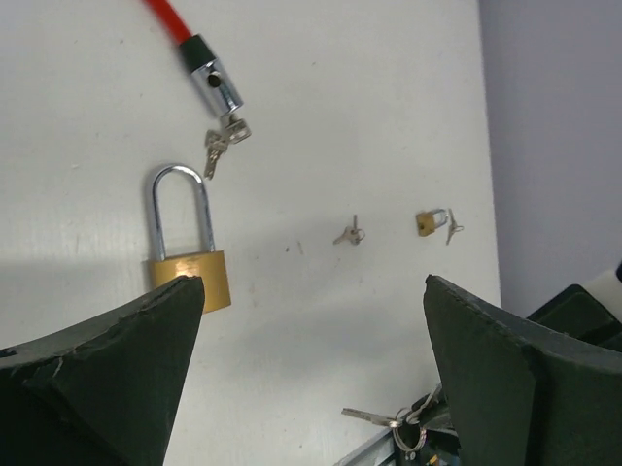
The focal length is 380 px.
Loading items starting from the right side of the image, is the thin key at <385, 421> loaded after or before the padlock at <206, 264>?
before

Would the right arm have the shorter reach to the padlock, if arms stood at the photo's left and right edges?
no

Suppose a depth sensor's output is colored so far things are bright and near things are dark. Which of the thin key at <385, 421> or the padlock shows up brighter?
the thin key

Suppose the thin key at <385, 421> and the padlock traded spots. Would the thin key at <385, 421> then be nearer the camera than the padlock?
yes

